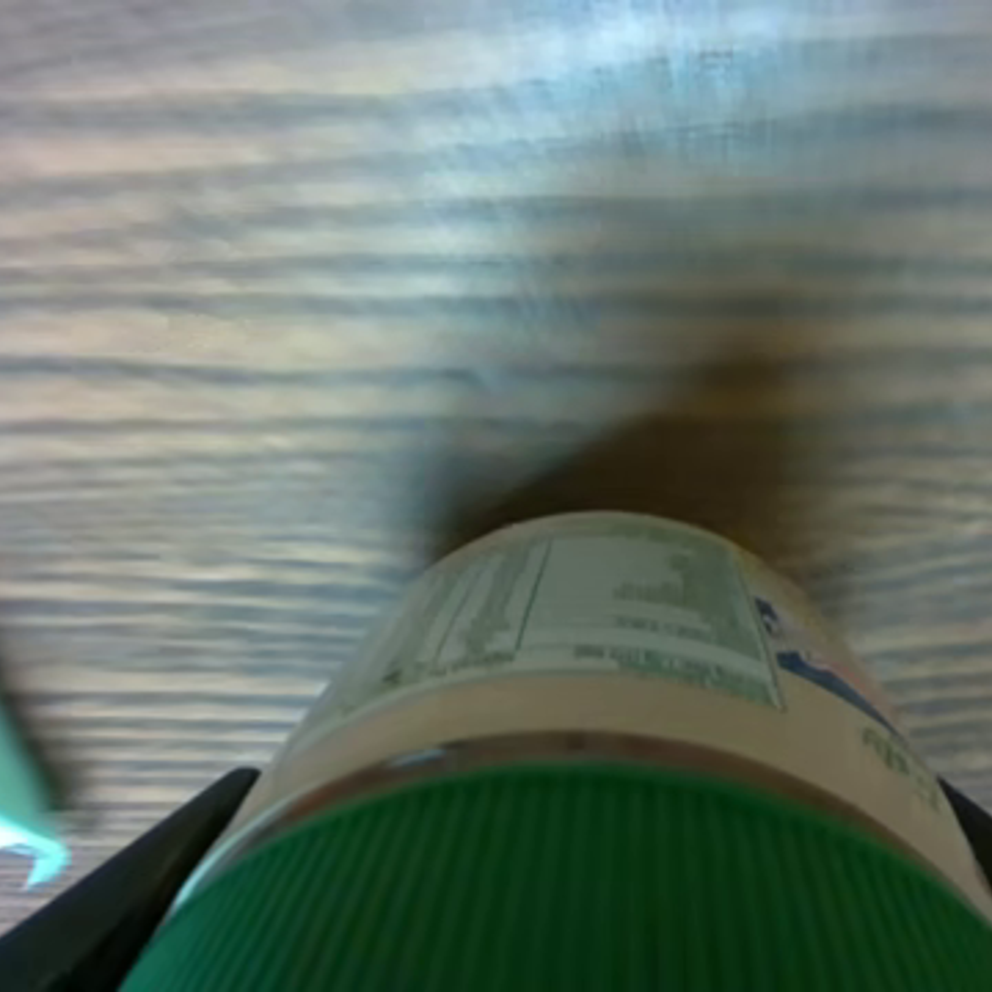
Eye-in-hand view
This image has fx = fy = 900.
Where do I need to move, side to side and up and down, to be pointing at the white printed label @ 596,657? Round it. Right: 0 cm, up: 3 cm
